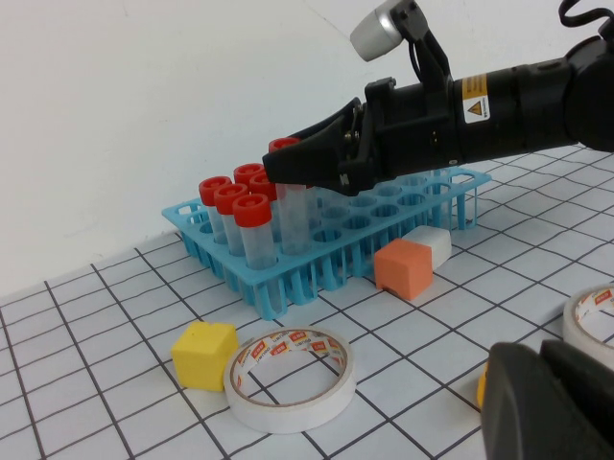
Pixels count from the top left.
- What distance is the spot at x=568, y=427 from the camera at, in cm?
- About 8.0cm from the camera.
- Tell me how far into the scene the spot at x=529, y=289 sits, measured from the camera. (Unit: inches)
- Approximately 19.1in.
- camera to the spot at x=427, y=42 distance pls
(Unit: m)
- Around 0.400m.
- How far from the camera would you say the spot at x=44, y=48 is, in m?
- I'd estimate 0.562m.
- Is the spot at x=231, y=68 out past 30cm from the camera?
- Yes.
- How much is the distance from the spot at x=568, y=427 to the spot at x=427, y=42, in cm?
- I get 36.0cm.
